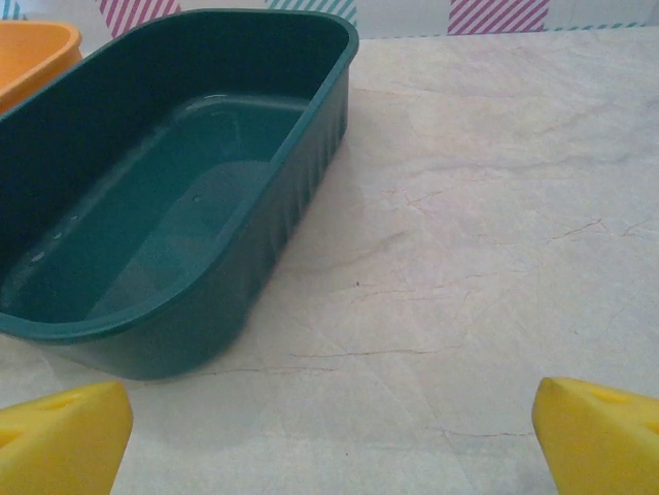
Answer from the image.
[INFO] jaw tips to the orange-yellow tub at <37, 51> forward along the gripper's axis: 10.5 in
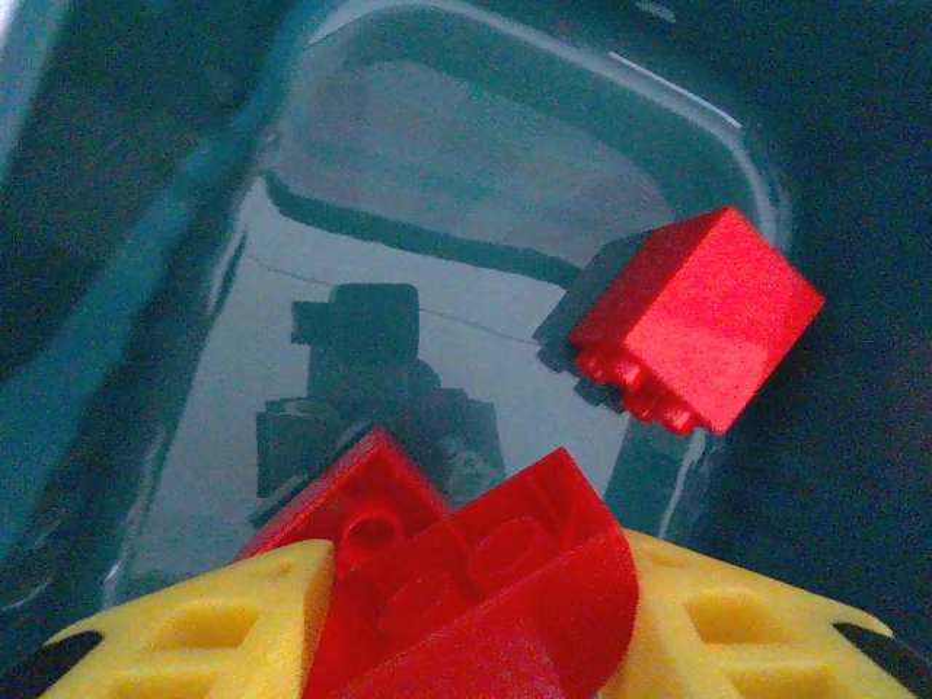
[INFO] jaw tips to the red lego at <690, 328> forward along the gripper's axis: 1.6 in
